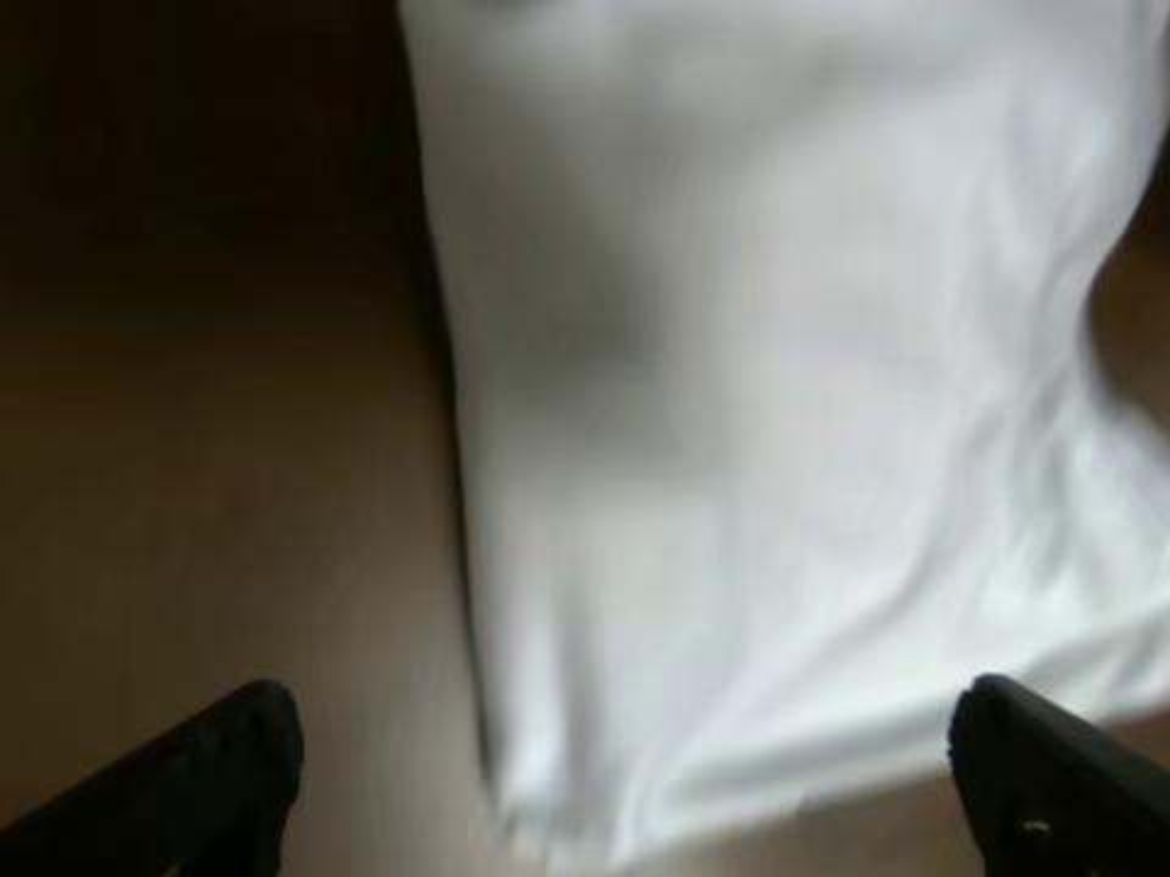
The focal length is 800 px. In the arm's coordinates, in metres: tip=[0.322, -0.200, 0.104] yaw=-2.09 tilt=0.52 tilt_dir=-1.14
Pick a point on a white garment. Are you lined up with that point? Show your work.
White garment: pixel (827, 503)
Spot straight below the gripper: (487, 553)
Offset right in the picture ≈ 0.098 m
Offset up in the picture ≈ 0.010 m
Picture right, in the arm's axes = (cos(yaw), sin(yaw)) = (cos(-2.09), sin(-2.09)) = (-0.496, -0.868)
Picture up, in the arm's axes = (-sin(yaw), cos(yaw)) = (0.868, -0.496)
Move = offset right · picture right + offset up · picture up = 0.098 · (-0.496, -0.868) + 0.010 · (0.868, -0.496) = (-0.040, -0.090) m
Goal = tip + move = (0.322, -0.200) + (-0.040, -0.090) = (0.282, -0.290) m
Length of the move = √((-0.040)² + (-0.090)²) = 0.098 m
Lined up (within 0.02 m)? 0.098 ≥ 0.02, so no
